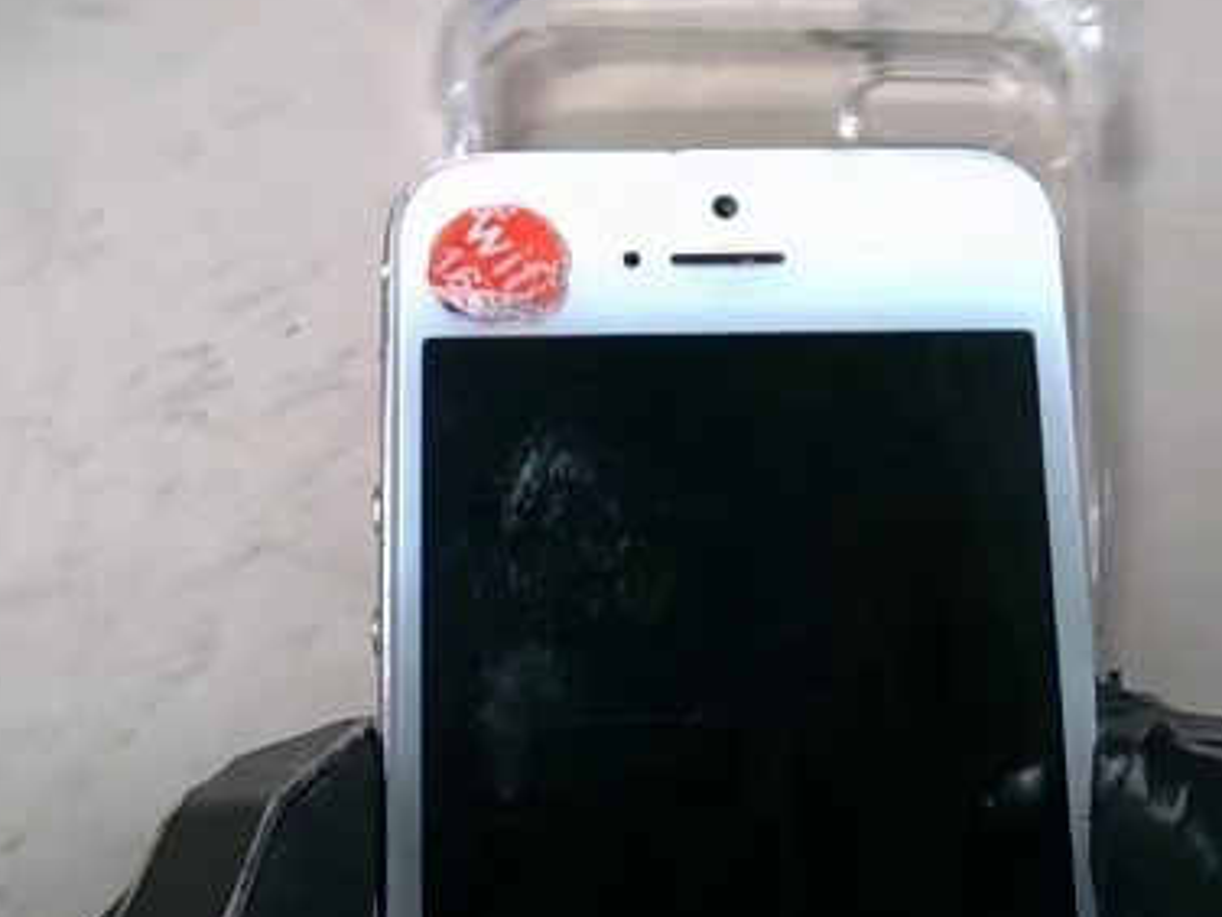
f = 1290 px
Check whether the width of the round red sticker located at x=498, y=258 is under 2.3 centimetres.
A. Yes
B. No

A.

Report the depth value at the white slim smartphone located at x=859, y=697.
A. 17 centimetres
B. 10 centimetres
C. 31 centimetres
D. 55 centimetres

B.

